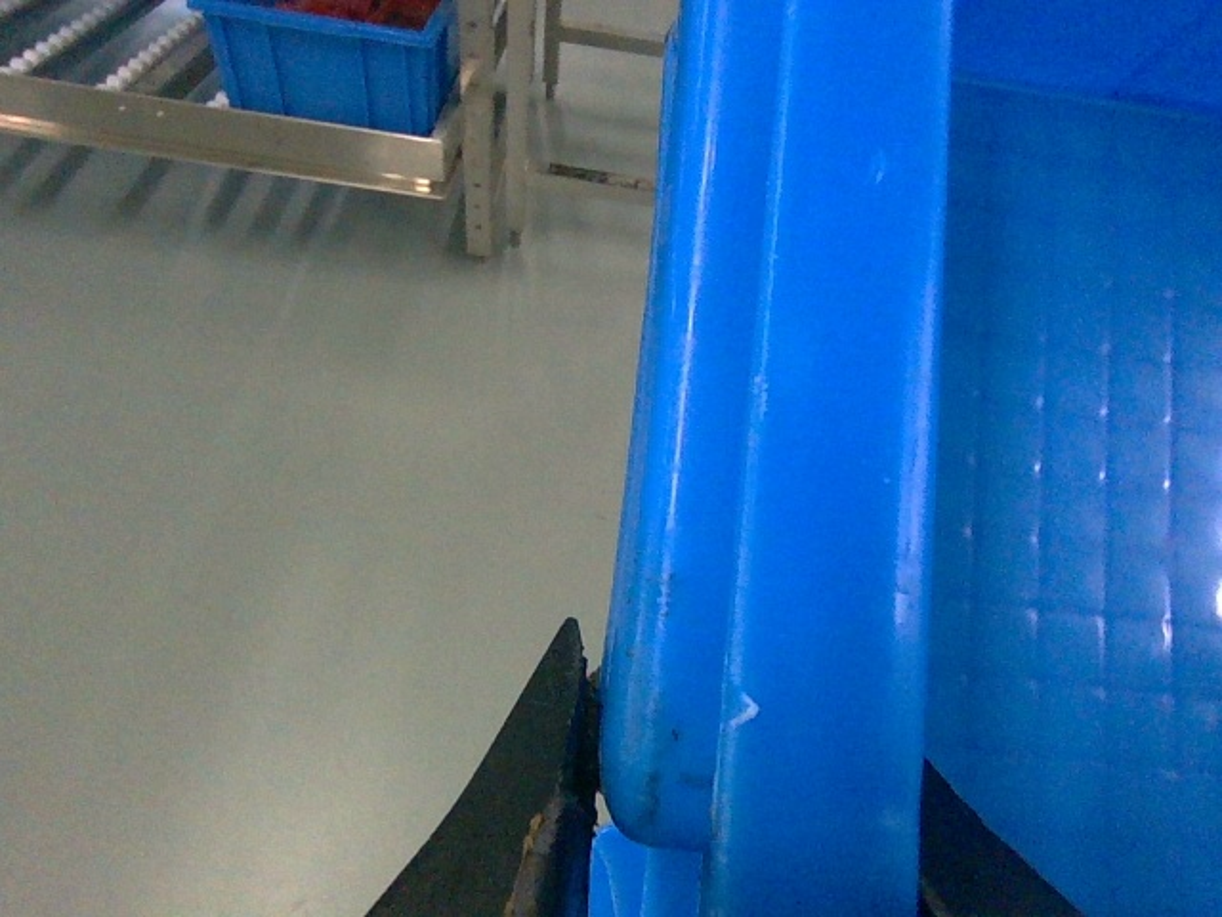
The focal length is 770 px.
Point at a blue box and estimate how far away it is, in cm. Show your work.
Location: (335, 65)
Opposite edges: (218, 67), (455, 67)
Apparent size = 455 − 218 = 237 px
Real size ≈ 34.0 cm
Depth = focal length × real size ÷ apparent size = 770 × 34.0 ÷ 237 = 110.5 cm
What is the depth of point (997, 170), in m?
0.247
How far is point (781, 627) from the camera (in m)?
0.062
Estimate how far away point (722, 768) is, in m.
0.061
